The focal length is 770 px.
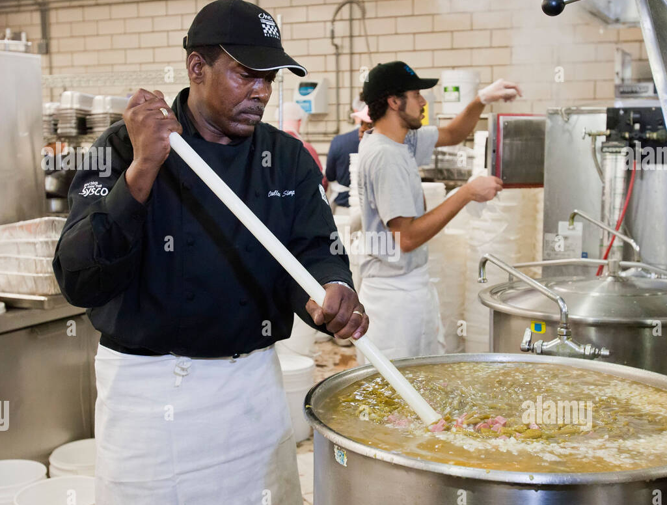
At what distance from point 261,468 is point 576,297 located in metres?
1.12

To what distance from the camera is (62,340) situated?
11.1 feet

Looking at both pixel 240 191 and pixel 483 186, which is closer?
pixel 240 191

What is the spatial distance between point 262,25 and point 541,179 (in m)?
2.70

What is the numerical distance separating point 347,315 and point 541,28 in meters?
5.53

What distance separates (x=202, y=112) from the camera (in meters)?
1.87

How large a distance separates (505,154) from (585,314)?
1993 millimetres

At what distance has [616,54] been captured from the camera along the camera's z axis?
185 inches

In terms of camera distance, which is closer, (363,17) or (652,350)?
(652,350)

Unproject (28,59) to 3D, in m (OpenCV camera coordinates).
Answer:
(-1.61, -1.02, 4.16)

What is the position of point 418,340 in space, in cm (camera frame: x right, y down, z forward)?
(37, 39, 335)

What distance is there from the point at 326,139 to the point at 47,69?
366 cm

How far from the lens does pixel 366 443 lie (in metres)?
1.44

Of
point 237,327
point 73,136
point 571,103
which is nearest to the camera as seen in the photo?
point 237,327

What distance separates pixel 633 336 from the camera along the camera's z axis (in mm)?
2196

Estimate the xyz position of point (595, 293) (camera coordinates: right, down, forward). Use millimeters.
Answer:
(826, 128, 2389)

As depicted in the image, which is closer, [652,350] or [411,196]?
[652,350]

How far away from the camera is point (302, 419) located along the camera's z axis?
3.89 m

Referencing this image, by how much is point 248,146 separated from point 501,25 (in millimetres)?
5639

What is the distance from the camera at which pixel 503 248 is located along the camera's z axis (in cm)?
465

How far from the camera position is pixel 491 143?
4143mm

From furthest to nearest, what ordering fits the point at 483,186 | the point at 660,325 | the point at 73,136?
the point at 73,136, the point at 483,186, the point at 660,325

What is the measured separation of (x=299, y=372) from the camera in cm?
390
